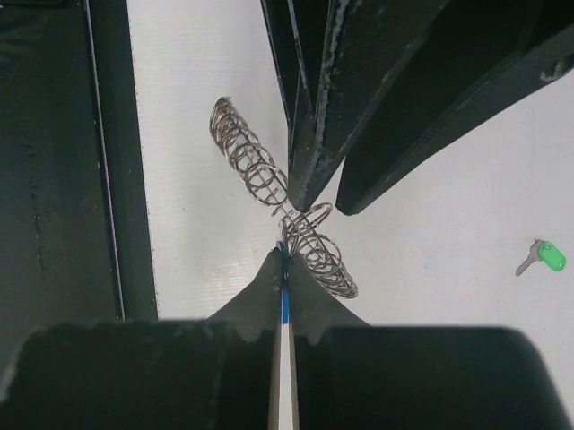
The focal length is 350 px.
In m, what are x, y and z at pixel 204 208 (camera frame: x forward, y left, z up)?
(0.354, 0.084, 0.011)

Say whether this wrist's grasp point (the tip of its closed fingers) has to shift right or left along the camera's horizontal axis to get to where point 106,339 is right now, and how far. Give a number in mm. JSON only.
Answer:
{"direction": "left", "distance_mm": 16}

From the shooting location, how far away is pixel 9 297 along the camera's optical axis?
0.33m

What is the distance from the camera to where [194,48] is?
33.6cm

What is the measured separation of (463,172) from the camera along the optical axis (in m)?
0.40

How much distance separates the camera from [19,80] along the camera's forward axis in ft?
1.01

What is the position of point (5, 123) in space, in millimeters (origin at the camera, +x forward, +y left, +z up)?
(309, 252, 86)

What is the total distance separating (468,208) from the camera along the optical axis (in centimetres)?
40.9

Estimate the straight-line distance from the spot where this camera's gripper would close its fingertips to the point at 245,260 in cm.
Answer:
22.3

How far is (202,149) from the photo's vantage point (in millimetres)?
347

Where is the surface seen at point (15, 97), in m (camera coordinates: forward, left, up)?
(0.308, 0.242, 0.109)

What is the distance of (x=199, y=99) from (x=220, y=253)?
154 millimetres

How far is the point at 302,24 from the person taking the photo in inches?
3.54

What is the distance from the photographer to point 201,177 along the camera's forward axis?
35.0 cm

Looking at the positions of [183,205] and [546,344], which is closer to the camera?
[183,205]

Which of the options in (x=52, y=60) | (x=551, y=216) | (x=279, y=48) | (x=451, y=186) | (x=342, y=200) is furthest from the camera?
(x=551, y=216)

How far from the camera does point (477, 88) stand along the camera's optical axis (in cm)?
8.0

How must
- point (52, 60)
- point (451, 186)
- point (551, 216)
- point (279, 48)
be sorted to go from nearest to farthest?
point (279, 48) → point (52, 60) → point (451, 186) → point (551, 216)

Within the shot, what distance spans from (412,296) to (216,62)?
33.1 cm

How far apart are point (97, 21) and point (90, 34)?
14 mm

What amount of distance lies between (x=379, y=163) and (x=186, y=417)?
0.331 feet

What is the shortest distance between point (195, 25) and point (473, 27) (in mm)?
321

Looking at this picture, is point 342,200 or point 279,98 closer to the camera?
point 342,200

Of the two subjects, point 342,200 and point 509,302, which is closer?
point 342,200

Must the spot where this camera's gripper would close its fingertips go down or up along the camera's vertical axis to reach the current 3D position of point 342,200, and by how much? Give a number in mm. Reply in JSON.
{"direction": "up", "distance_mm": 25}

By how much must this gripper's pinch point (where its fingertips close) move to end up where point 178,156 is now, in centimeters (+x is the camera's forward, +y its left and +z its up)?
(19.5, 10.6, 8.0)

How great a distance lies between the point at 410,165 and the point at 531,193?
40.7 centimetres
